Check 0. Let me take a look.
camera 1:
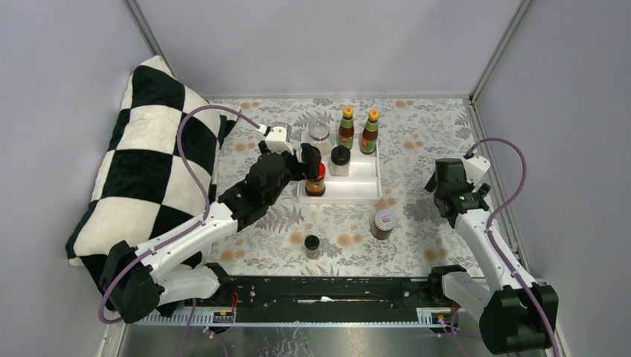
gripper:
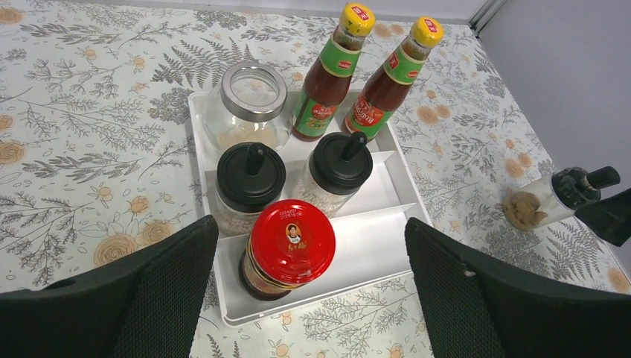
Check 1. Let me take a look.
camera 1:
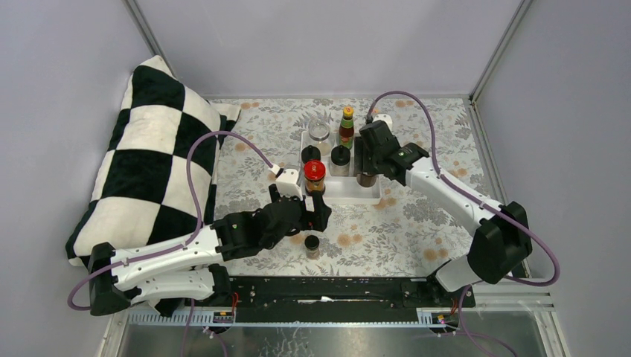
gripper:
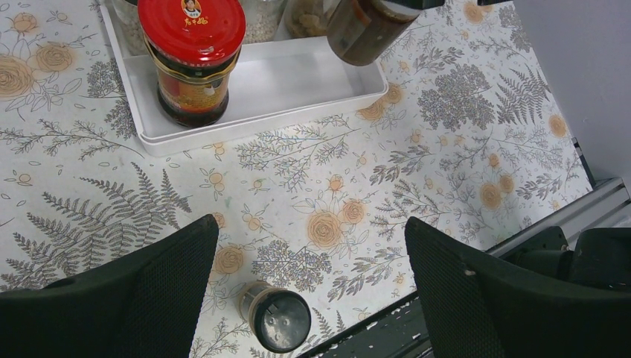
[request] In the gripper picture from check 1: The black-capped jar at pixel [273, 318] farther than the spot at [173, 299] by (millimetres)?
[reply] 115
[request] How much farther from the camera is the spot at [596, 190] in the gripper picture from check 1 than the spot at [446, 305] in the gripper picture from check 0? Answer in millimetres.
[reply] 443
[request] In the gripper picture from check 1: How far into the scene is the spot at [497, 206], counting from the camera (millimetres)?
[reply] 454
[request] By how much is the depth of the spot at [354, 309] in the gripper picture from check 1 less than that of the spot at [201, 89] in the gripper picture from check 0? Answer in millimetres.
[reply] 91
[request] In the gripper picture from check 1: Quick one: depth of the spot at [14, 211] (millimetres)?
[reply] 263
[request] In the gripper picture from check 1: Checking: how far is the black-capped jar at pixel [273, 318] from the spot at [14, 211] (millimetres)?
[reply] 237
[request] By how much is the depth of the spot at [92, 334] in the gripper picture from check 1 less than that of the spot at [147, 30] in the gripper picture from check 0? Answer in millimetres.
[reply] 392
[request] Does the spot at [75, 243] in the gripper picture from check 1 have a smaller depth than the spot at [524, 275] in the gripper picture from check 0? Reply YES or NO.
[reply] NO
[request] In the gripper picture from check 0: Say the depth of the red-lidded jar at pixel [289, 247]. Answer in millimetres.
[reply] 237
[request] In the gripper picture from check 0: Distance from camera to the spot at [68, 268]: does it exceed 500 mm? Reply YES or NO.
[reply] NO
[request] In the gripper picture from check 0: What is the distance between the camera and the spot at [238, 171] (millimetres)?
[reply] 278
